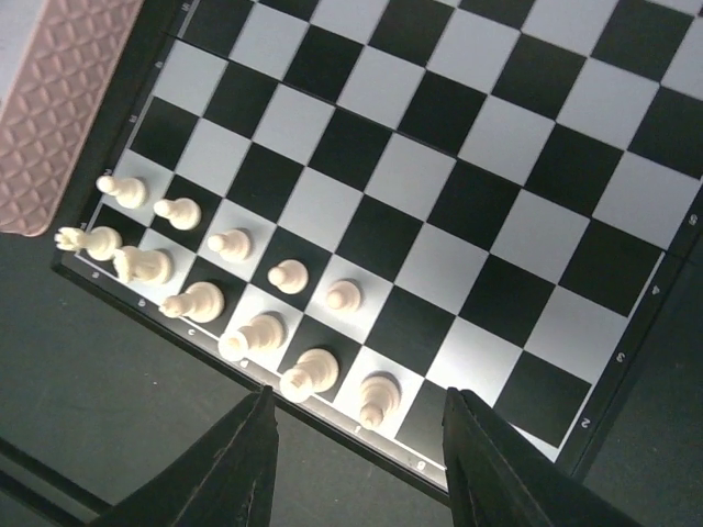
Can you tell if the board at column 483, row 210 is more than 10 centimetres away from the camera? (Y/N)
Y
Estimate how far from the lens the surface at column 359, row 156 is. Give it in centimeters. Just the number.
20.2
which one is more distant the surface at column 434, row 135 or the surface at column 40, row 422
surface at column 40, row 422
Guess how far the surface at column 629, row 340 is from the lens. Give it in centimeters. Just the number.
17.9
Please estimate how far the board at column 483, row 210 lies from the surface at column 476, row 507. Give it in centimeters. Just the number.
13.9
Measure how far the surface at column 434, row 135 and the surface at column 629, row 340 are from each other. Give it in centimeters. Just the number.
12.2
